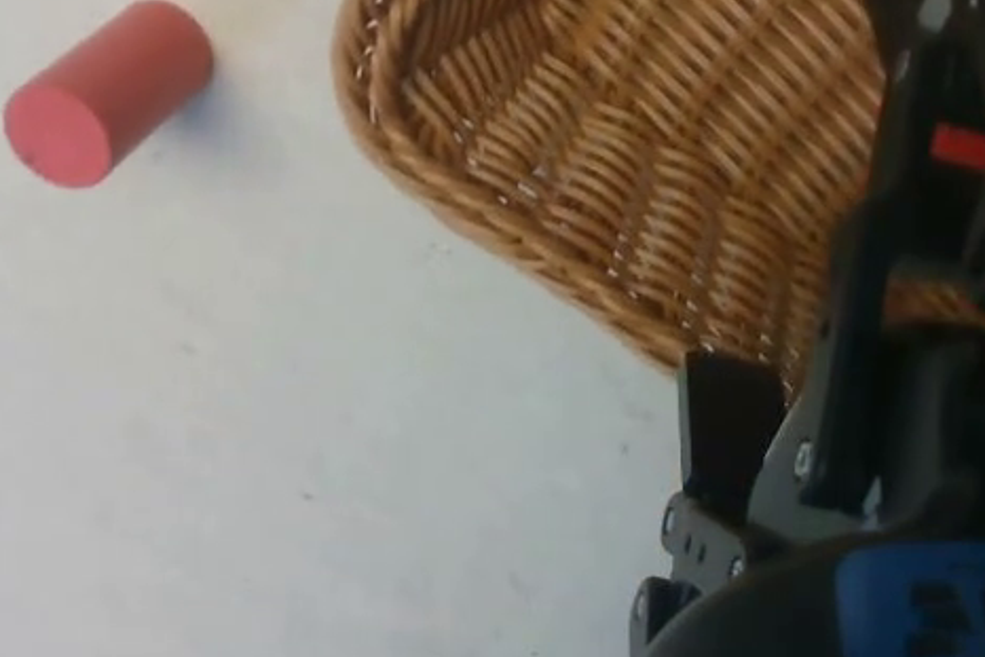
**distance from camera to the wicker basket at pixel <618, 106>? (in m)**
The wicker basket at pixel <618, 106> is at a depth of 0.344 m.

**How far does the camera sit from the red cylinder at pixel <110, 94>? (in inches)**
From the lens, the red cylinder at pixel <110, 94> is about 12.8 in away.

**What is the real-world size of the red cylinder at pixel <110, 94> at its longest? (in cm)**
In real life, the red cylinder at pixel <110, 94> is about 6.3 cm long.

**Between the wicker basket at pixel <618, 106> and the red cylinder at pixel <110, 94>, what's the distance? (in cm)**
The estimated distance from the red cylinder at pixel <110, 94> to the wicker basket at pixel <618, 106> is 12.8 cm.

